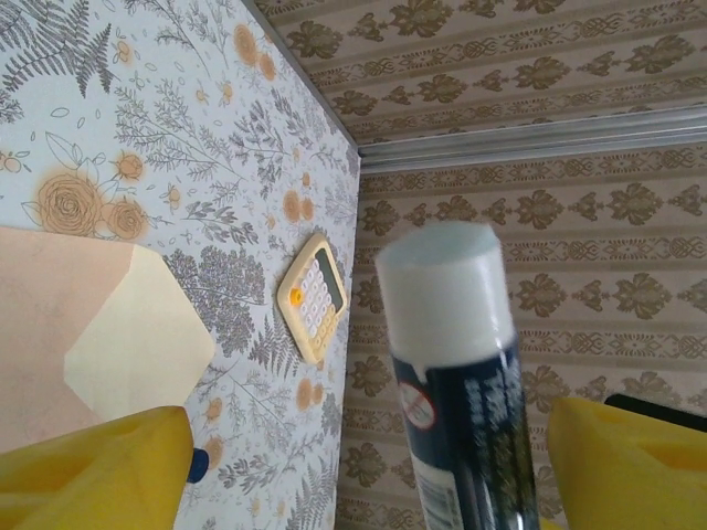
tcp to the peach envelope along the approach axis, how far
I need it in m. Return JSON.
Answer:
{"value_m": 0.166}
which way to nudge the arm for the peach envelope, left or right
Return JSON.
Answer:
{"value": "left"}
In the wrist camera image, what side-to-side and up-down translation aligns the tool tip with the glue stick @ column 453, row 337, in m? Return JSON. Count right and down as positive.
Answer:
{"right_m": 0.014, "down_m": -0.030}
